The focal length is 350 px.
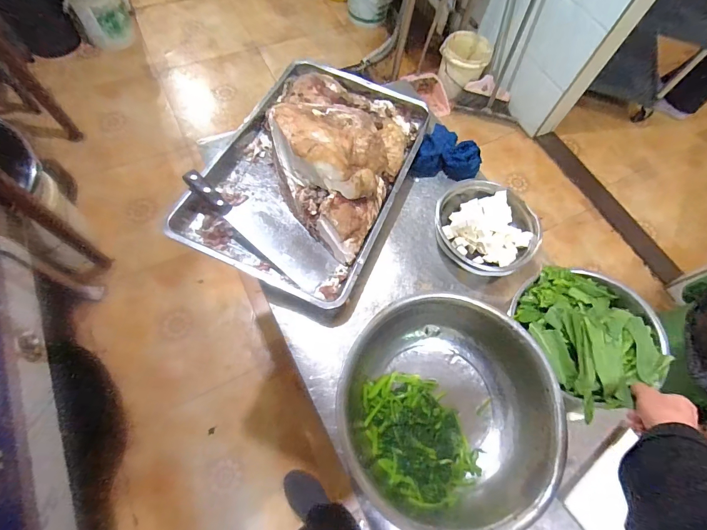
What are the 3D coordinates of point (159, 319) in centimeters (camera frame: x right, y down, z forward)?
(-77.7, 21.8, 140.1)

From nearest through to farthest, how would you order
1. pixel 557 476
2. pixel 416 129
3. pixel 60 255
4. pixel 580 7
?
pixel 557 476 < pixel 416 129 < pixel 60 255 < pixel 580 7

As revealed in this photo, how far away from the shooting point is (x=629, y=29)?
1.423m

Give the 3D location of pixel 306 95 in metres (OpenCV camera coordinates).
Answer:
(-0.112, -0.404, 0.835)

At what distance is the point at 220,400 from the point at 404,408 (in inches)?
38.21

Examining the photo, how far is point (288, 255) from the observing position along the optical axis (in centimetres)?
70.7

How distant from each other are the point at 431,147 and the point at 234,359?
1072 mm

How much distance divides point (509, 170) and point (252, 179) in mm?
1538

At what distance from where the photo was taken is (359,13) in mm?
2122

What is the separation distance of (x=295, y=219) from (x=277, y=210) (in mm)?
44

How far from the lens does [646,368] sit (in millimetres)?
556

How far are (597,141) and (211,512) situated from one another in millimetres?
2465

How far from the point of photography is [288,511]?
118.5 cm

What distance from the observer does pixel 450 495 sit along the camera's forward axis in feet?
1.777

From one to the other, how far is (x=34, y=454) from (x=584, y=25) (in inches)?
91.84

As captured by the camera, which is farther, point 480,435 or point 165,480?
point 165,480

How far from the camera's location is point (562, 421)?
1.745 ft

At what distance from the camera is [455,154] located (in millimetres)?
829

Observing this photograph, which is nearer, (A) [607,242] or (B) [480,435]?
(B) [480,435]

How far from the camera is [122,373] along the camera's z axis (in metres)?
1.316

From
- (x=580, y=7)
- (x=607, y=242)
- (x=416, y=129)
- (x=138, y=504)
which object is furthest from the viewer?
(x=607, y=242)

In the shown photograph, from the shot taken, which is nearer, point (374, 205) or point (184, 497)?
point (374, 205)

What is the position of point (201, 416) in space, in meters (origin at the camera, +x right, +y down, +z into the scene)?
(-0.557, 0.555, 1.283)
